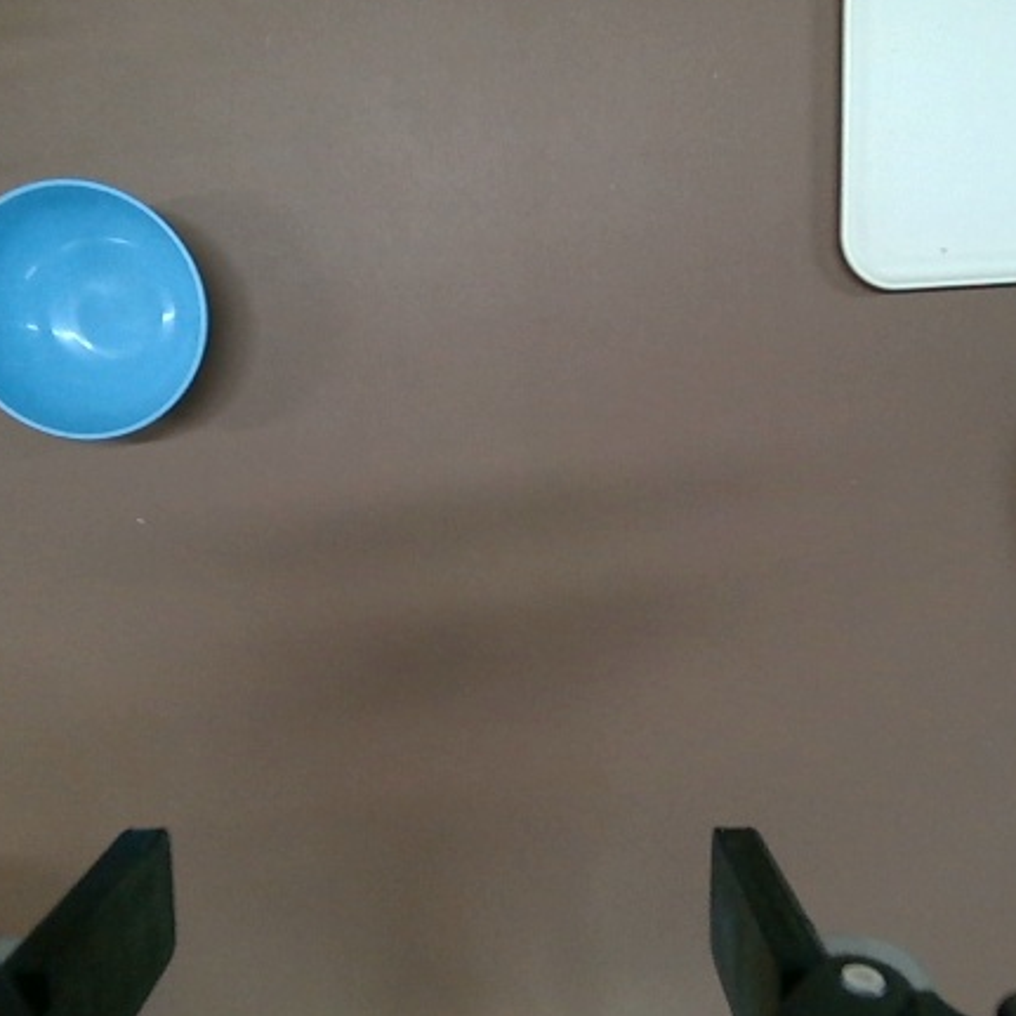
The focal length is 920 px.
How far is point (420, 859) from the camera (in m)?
0.611
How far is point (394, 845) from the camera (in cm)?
60.8
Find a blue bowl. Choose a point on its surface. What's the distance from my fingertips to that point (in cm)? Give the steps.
Where the fingertips would meet: at (445, 848), depth ≈ 16.4 cm
Blue bowl: at (74, 291), depth ≈ 51.7 cm
Forward = object depth - fingertip depth = 51.7 - 16.4 = 35.3 cm
Right of the fingertips ≈ -23.4 cm
Down from the fingertips ≈ -18.3 cm
Total distance = √(forward² + right² + down²) = √(35.3² + (-23.4)² + (-18.3)²) = 46.1 cm
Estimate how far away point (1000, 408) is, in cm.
56.5
